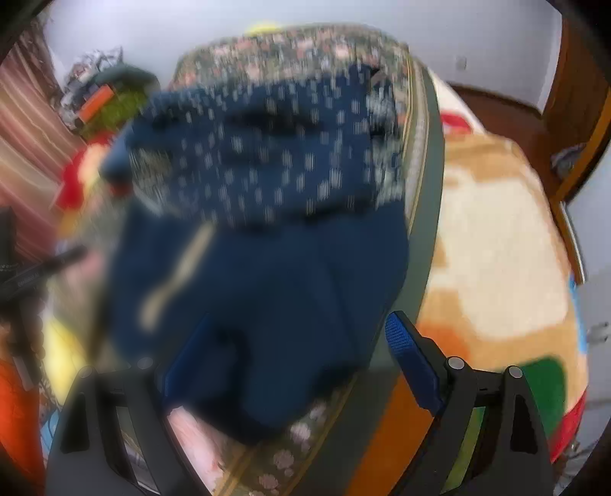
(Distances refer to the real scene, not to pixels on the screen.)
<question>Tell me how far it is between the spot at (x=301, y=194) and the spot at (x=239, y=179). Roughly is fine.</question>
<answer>0.07 m</answer>
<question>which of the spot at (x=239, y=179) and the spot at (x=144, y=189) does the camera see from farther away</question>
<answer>the spot at (x=144, y=189)</answer>
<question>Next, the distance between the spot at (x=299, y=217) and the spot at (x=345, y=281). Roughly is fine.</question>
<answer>0.08 m</answer>
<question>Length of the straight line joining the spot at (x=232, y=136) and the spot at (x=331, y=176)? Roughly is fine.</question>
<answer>0.12 m</answer>
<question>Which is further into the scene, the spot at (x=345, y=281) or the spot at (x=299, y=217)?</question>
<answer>the spot at (x=299, y=217)</answer>
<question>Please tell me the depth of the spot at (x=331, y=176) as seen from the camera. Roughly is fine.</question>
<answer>0.22 m</answer>
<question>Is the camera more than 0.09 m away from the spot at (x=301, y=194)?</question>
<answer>yes</answer>
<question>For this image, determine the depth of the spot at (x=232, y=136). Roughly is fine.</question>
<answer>0.23 m</answer>
